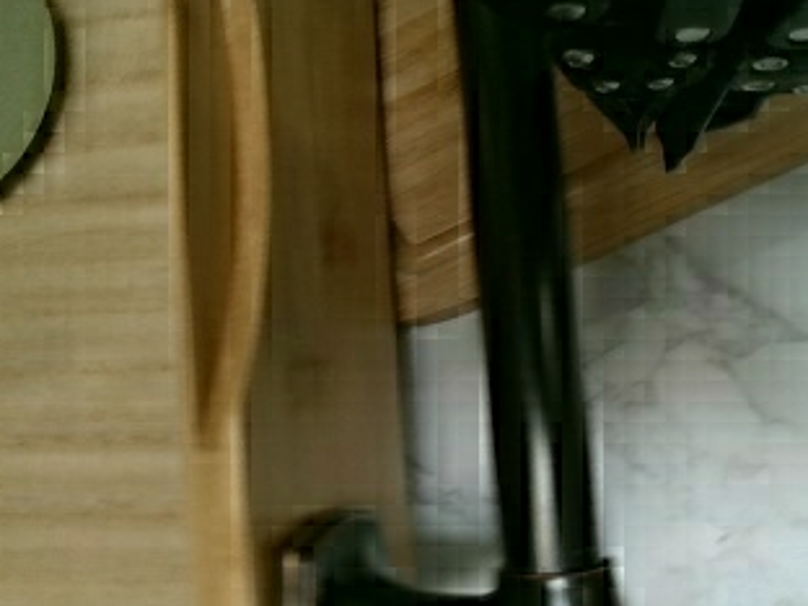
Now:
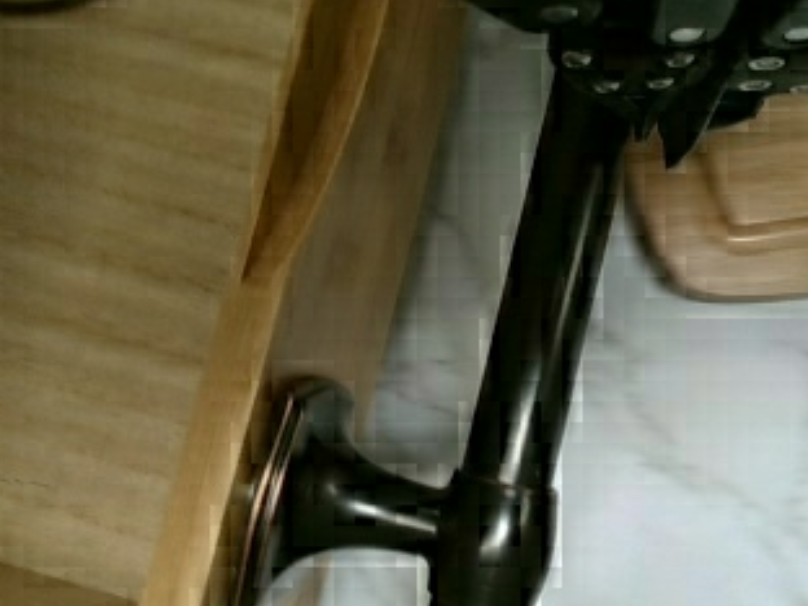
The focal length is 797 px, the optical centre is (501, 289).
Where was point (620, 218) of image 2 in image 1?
hidden
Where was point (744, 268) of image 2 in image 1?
[433, 283]
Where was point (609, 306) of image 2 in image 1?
hidden
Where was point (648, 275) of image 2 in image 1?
hidden
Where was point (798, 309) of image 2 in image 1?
hidden
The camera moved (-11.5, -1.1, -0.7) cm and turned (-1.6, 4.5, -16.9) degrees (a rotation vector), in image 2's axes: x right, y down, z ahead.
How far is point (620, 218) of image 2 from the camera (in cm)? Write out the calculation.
In image 1: hidden, so can't triangulate
Depth by eye ≈ 27.4 cm
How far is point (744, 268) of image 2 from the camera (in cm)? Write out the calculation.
In image 1: (433, 283)
Lens distortion: small
With the camera's turn undone = (433, 283) rotated by (1.6, -4.5, 16.9) degrees = (378, 232)
Parallax in x = 378 − 744 = -366 px
Pixels from centre = 378 − 501 = -123 px
Depth = (focal length × move right − pixels from centre × move ahead) ÷ parallax = (797 × (-11.5) − (-123) × (-0.7)) ÷ (-366) = (-9165.5 − 86.1) ÷ (-366) = -9251.6 ÷ (-366) = 25.3 cm
